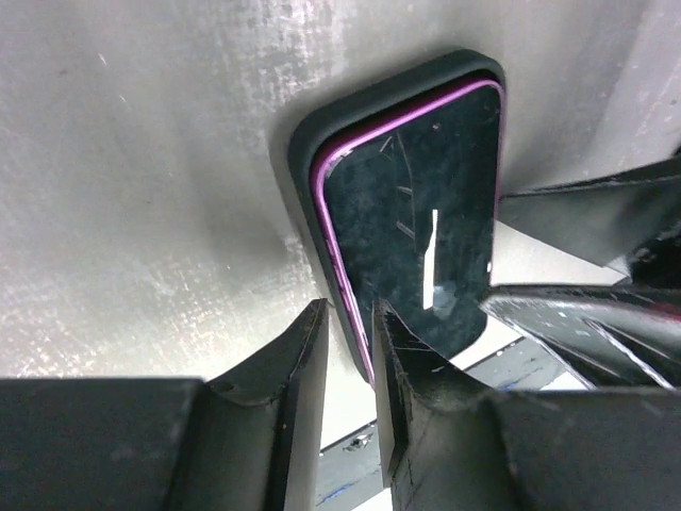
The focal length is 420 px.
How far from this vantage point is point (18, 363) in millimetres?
120

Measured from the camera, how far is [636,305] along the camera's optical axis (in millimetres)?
130

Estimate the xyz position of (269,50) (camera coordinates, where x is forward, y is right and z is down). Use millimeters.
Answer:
(103, -19, -51)

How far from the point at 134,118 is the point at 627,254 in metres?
0.201

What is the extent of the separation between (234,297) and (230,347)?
2.6 centimetres

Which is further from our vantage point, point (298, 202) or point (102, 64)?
point (298, 202)

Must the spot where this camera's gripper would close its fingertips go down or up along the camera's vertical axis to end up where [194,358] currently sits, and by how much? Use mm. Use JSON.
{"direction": "down", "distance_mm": 19}

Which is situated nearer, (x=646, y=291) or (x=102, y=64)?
(x=102, y=64)

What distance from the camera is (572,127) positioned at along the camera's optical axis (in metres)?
0.186

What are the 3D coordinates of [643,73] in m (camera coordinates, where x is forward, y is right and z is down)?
(0.189, 0.136, -0.084)

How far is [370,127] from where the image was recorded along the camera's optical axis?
0.116 m

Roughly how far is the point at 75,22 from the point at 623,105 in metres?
0.220

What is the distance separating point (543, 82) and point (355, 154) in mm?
93

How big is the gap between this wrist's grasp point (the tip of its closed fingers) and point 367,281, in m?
0.012

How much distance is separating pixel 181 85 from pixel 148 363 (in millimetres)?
96

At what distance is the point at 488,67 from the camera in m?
0.126

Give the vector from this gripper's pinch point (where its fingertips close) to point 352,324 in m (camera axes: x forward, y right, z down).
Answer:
(0.016, 0.002, 0.008)

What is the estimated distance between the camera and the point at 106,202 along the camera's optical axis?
0.346 ft

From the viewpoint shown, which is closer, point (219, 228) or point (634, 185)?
point (219, 228)

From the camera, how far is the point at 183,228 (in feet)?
0.396

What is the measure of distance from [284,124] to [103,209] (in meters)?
0.053

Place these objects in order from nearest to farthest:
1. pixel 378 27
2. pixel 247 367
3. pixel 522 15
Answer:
pixel 247 367
pixel 378 27
pixel 522 15

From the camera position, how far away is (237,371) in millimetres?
84

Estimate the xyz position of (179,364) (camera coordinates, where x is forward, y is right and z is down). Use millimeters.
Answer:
(153, -61, 40)

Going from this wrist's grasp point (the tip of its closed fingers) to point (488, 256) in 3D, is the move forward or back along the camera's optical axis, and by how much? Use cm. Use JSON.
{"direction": "forward", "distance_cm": 3.6}

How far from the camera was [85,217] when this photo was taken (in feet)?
0.345

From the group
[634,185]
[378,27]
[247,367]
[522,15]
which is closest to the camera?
[247,367]
